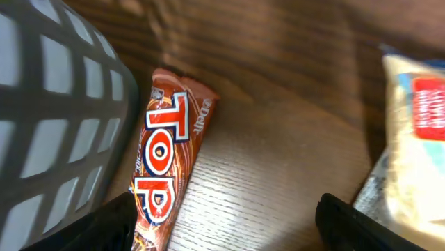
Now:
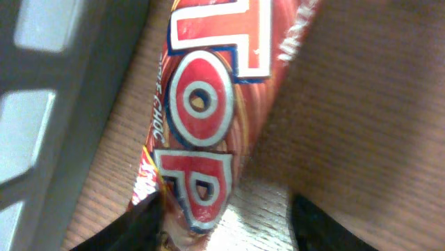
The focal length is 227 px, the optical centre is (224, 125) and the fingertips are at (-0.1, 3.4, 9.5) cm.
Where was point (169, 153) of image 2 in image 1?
[142, 179]
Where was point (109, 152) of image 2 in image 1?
[115, 187]
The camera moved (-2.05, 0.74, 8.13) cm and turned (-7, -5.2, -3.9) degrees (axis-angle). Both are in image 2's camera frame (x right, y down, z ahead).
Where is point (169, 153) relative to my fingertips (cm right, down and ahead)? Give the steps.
Same point in image 1: (142, 179)
Lens distortion: small
Without the rotation = (142, 179) rotated by (7, 5.2, 3.9) degrees = (164, 145)
Parallax in y = 145 - 153 = -8 px, too small to triangulate
Estimated depth: about 7.8 cm
Right of the camera = (x - centre x) * depth / focal length = (169 - 224) * 7.8 / 227 = -1.9 cm
Down from the camera = (y - centre y) * depth / focal length = (153 - 125) * 7.8 / 227 = 1.0 cm
From the fingertips = (right, down, depth) - fingertips = (-1.9, 1.0, 7.8) - (-0.1, 3.4, 9.5) = (-1.8, -2.4, -1.7) cm
Would the fingertips close on that exact spot? no
